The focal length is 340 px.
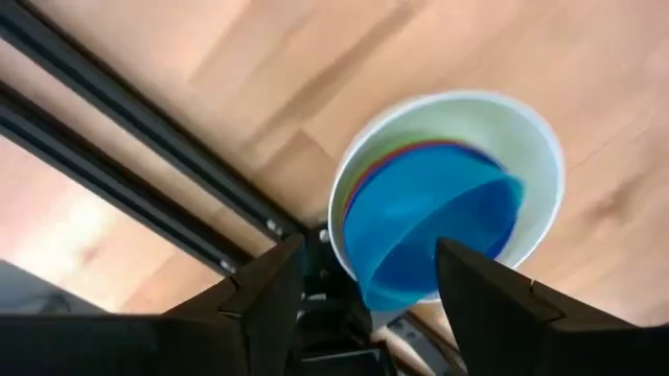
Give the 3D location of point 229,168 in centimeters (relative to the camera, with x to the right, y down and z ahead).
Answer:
(-8.3, -1.8, 26.0)

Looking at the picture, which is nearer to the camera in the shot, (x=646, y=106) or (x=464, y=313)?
(x=464, y=313)

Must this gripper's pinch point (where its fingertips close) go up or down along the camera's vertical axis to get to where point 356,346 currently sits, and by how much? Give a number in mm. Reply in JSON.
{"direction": "down", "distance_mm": 86}

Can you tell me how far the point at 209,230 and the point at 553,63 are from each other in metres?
0.293

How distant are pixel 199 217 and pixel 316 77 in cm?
14.6

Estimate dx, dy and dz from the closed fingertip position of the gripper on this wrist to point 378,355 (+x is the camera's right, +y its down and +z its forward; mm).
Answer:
(14, 78, 88)

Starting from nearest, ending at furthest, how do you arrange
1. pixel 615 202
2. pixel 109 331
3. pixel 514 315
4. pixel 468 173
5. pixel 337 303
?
pixel 109 331, pixel 514 315, pixel 468 173, pixel 337 303, pixel 615 202

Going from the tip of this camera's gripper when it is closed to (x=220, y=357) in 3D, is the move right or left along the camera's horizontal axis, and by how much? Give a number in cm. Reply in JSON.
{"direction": "left", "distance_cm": 2.7}

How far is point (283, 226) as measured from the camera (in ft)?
0.895

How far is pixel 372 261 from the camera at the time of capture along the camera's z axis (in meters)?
0.213

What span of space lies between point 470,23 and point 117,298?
1.207 ft

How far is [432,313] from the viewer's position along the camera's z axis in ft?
1.172

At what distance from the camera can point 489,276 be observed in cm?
7.6

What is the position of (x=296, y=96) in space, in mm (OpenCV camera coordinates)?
(-29, -67, 239)

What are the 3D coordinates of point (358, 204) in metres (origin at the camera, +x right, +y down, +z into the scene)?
(0.014, 0.009, 0.234)

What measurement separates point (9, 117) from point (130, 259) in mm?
132

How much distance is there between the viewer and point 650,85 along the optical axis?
25.9 centimetres

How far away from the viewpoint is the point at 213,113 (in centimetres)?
23.9

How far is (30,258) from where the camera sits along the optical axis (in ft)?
0.907

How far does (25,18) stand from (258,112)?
13.8cm

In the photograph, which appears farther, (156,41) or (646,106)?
(646,106)

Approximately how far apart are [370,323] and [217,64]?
0.216m

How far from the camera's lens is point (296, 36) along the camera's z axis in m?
0.221

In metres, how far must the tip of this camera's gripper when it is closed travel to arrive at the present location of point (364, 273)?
0.116

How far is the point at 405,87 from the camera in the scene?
0.243 m

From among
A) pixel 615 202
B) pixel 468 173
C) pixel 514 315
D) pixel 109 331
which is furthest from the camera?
pixel 615 202

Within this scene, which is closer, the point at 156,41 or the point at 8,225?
the point at 156,41
